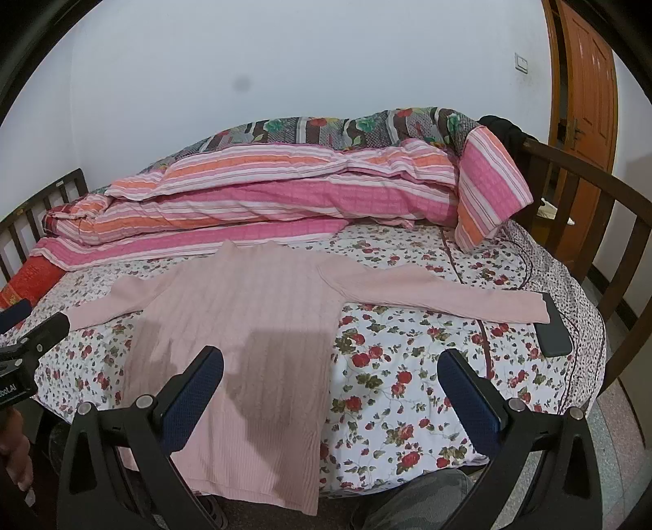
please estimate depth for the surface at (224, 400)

Approximately 27.2 cm.

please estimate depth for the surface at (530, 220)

Approximately 52.1 cm.

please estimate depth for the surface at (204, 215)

Approximately 59.9 cm.

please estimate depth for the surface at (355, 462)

Approximately 23.2 cm.

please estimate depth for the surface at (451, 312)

Approximately 36.4 cm.

